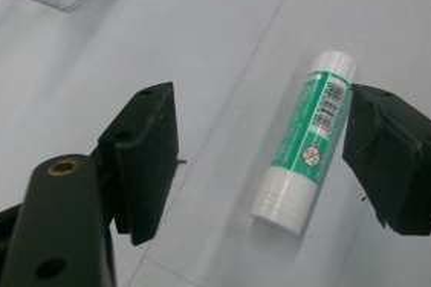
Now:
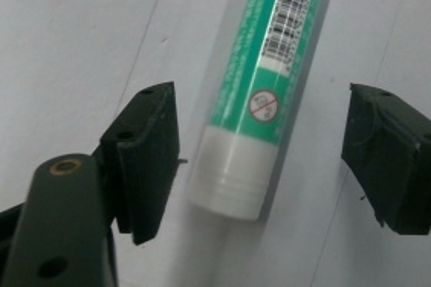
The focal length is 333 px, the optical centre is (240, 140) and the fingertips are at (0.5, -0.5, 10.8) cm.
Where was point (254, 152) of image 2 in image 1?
[302, 185]
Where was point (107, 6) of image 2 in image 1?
[203, 82]
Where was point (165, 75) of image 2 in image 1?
[238, 133]
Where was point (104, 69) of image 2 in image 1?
[195, 123]
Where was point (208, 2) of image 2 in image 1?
[272, 89]
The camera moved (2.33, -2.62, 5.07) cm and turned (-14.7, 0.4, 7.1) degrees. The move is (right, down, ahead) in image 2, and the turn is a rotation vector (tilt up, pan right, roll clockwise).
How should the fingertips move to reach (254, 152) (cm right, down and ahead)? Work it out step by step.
Same point in image 1: (302, 185)
Lens distortion: small
With the camera's turn undone = (302, 185) rotated by (14.7, -0.4, -7.1) degrees = (299, 91)
Disparity in y = 91 - 152 = -61 px
Pixels from centre = 91 - 140 = -49 px
Depth = (focal length · move down - pixels from centre · move ahead) / disparity = (333 · (-2.62) - (-49) · 5.07) / (-61) = (-872.46 - (-248.43)) / (-61) = -624.03 / (-61) = 10.2 cm
Right of the camera = (x - centre x) · depth / focal length = (254 - 240) · 10.2 / 333 = 0.4 cm
Down from the camera = (y - centre y) · depth / focal length = (152 - 140) · 10.2 / 333 = 0.4 cm
From the fingertips = (right, down, depth) - fingertips = (0.4, 0.4, 10.2) - (0.5, -0.5, 10.8) = (-0.1, 0.9, -0.6) cm
Would closing now pinch that exact spot? yes
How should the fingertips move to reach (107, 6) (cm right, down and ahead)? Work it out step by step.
Same point in image 1: (203, 82)
Lens distortion: small
With the camera's turn undone = (203, 82) rotated by (14.7, -0.4, -7.1) degrees = (184, -6)
Disparity in x = 184 - 107 = 77 px
Pixels from centre = 184 - 240 = -56 px
Depth = (focal length · move right - pixels from centre · move ahead) / disparity = (333 · 2.33 - (-56) · 5.07) / 77 = (775.89 - (-283.92)) / 77 = 1059.81 / 77 = 13.8 cm
Right of the camera = (x - centre x) · depth / focal length = (107 - 240) · 13.8 / 333 = -5.5 cm
Down from the camera = (y - centre y) · depth / focal length = (6 - 140) · 13.8 / 333 = -5.6 cm
From the fingertips = (right, down, depth) - fingertips = (-5.5, -5.6, 13.8) - (0.5, -0.5, 10.8) = (-6.0, -5.1, 3.0) cm
Would closing now pinch that exact spot? no
